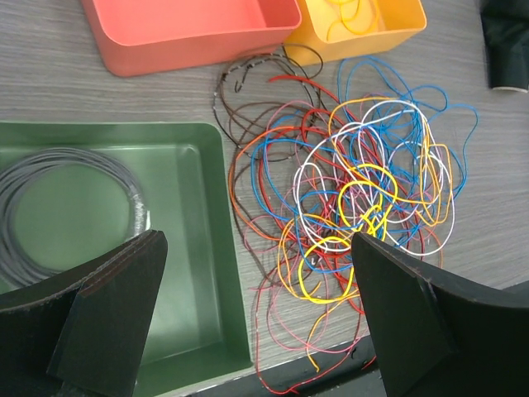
Prompt: Looking at a transparency of this image from its reverse side, is the green tray near (x=72, y=218) to the right or left?
Response: right

Prompt: If the camera image were accidentally flipped horizontally twice, which side of the gripper would the grey coil be on, left or right?
Response: left

Prompt: If someone said the camera shows the grey coil on the gripper's right, would you agree or disagree?
Response: disagree

Prompt: Measuring x from the photo's centre, increasing to the right, is the yellow bin near (x=353, y=28)'s horizontal error positive or negative?
Response: positive

